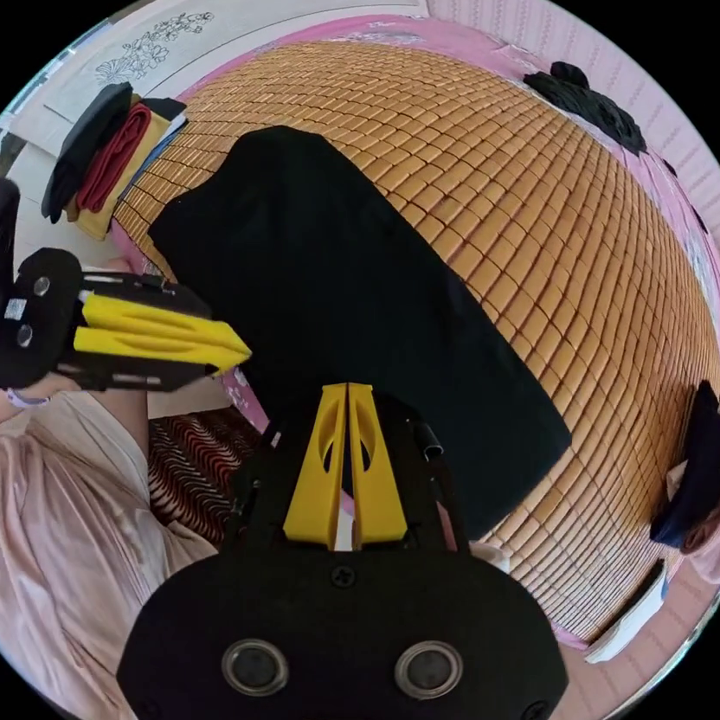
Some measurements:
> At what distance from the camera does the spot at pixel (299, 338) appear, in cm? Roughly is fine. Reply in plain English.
Looks like 22 cm.
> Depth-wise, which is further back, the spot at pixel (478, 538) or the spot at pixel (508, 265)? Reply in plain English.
Farther: the spot at pixel (508, 265)
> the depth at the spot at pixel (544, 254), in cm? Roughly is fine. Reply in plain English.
23 cm or so.
